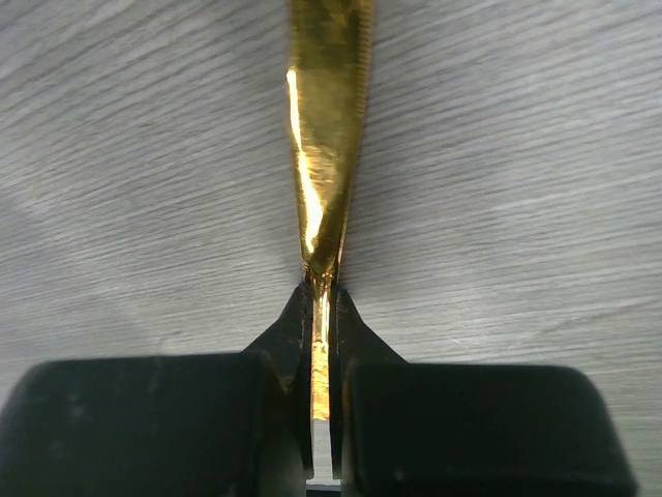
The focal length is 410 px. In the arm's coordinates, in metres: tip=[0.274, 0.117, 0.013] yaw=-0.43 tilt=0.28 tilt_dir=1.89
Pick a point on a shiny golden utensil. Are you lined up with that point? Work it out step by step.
Shiny golden utensil: pixel (329, 51)
Going straight down, the gripper lands at: (327, 289)
Offset right in the image ≈ 0.001 m
Offset up in the image ≈ 0.084 m
Image right, in the arm's axes = (cos(yaw), sin(yaw)) = (cos(-0.43), sin(-0.43)) = (0.909, -0.417)
Image up, in the arm's axes = (-sin(yaw), cos(yaw)) = (0.417, 0.909)
Move = offset right * image right + offset up * image up = 0.001 * (0.909, -0.417) + 0.084 * (0.417, 0.909) = (0.036, 0.076) m
Target = tip + move = (0.274, 0.117) + (0.036, 0.076) = (0.310, 0.193) m
Distance to move = sqrt(0.036^2 + 0.076^2) = 0.084 m
Lined up (within 0.02 m)? 0.084 >= 0.02, so no
